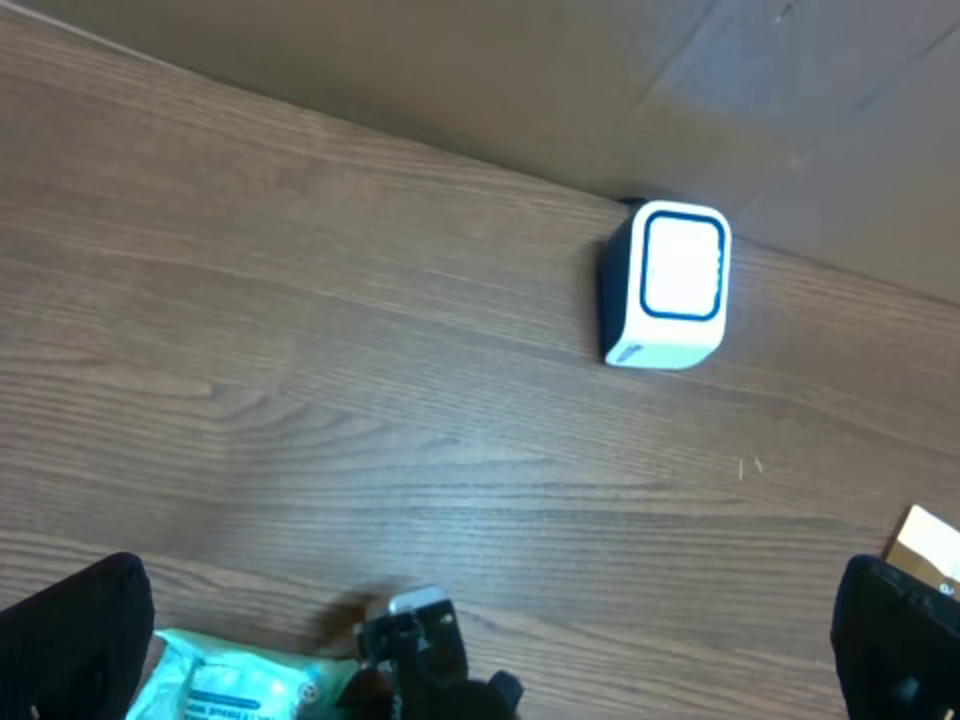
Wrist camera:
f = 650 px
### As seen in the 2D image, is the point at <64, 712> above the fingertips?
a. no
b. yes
a. no

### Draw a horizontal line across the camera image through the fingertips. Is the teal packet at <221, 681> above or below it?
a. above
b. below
b. below

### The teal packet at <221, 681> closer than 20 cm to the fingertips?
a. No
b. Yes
a. No

